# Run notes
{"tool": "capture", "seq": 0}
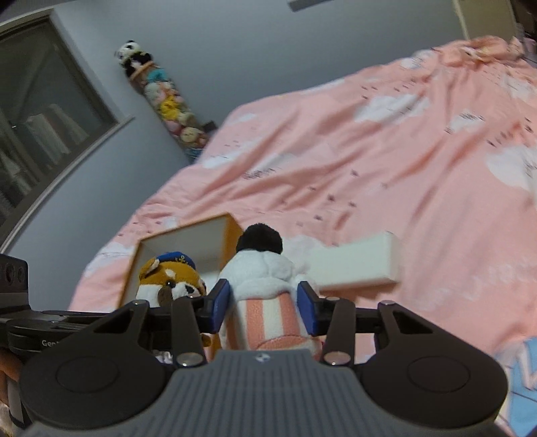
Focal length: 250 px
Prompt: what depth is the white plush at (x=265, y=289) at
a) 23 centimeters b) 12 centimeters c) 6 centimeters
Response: b)

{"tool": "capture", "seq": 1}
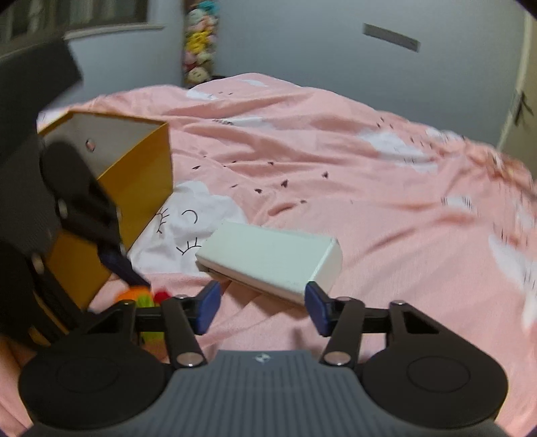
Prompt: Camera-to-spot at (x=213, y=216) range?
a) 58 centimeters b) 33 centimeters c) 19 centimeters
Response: b)

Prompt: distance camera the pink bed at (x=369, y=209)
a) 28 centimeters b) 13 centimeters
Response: a)

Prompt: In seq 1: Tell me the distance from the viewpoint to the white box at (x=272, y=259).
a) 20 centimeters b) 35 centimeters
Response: a)

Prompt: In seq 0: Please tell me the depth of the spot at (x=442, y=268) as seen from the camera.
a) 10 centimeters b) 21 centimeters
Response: b)

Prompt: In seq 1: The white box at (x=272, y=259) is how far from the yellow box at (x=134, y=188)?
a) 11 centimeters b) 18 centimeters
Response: b)

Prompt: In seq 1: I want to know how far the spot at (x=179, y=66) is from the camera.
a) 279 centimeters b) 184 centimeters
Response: b)

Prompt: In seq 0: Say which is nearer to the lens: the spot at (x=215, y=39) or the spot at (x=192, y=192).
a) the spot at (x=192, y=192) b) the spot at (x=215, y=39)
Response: a)

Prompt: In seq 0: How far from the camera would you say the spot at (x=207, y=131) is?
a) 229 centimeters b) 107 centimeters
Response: a)

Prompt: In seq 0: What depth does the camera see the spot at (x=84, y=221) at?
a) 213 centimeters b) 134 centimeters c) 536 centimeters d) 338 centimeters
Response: b)

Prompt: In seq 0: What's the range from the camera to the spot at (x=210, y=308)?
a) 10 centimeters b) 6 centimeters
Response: a)

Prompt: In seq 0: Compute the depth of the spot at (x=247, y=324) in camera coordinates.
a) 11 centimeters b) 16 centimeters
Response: a)

